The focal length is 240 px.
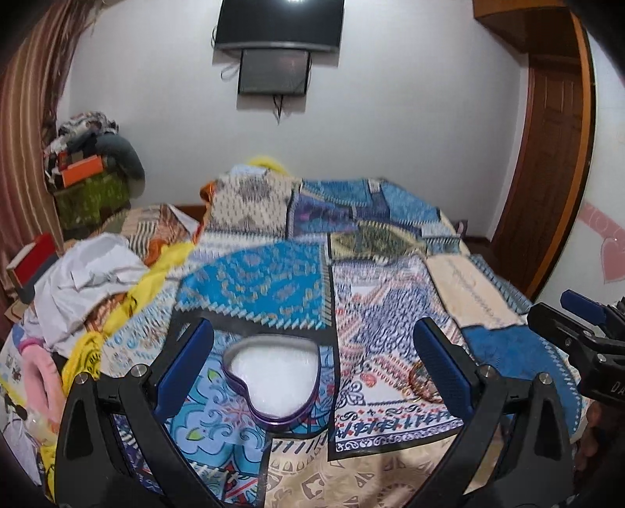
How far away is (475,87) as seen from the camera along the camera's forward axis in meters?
1.191

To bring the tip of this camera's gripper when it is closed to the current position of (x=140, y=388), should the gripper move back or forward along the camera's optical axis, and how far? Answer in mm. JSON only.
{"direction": "back", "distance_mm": 78}

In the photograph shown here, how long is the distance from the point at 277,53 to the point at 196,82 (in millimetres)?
526

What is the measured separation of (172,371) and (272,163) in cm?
150.4

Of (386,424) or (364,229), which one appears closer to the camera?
(386,424)

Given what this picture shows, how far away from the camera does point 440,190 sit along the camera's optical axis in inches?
65.18

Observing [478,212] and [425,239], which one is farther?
[478,212]

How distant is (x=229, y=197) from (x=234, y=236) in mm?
124

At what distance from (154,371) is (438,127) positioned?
187.1cm

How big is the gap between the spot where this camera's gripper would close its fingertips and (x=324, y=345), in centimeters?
16.6

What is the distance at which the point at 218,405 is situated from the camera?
188 mm

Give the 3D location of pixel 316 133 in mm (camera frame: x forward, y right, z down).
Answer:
(1364, 20, -737)

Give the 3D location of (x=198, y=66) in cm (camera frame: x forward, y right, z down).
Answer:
(101.8, -70.5, -113.8)

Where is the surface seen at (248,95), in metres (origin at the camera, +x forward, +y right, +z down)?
(1.185, -0.391, -0.937)

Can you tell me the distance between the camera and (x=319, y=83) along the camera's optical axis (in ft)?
3.898

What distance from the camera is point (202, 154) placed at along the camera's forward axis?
4.380ft

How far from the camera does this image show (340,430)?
0.153 metres

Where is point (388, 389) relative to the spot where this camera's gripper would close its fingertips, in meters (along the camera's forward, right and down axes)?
(0.058, 0.070, 0.093)

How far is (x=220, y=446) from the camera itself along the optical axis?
0.492 feet

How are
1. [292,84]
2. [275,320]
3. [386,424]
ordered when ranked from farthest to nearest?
[292,84]
[275,320]
[386,424]

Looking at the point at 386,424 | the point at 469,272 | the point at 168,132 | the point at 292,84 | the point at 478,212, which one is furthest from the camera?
the point at 478,212

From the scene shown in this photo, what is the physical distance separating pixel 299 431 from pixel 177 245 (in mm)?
534

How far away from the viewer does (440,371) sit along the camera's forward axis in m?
0.079

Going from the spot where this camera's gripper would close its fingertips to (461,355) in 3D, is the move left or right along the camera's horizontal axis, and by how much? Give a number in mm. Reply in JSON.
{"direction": "right", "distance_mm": 58}

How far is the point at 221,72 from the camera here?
1.070m

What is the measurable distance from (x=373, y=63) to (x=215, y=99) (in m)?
1.004
